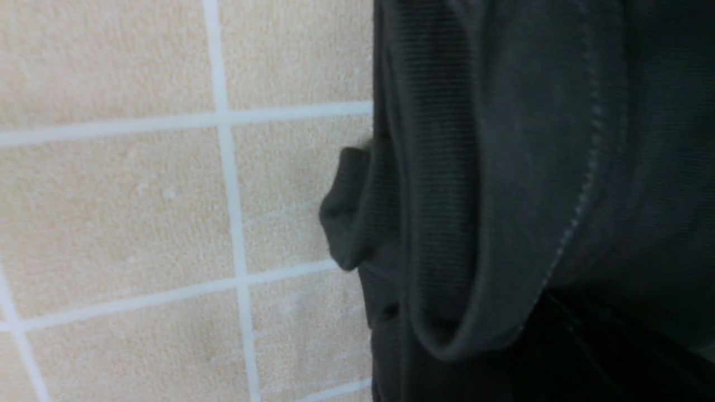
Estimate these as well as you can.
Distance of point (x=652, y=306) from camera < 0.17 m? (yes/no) Yes.
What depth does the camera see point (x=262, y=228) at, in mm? ~120 mm.
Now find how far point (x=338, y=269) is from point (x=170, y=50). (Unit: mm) ~64 mm.
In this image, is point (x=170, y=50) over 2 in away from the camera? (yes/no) Yes.
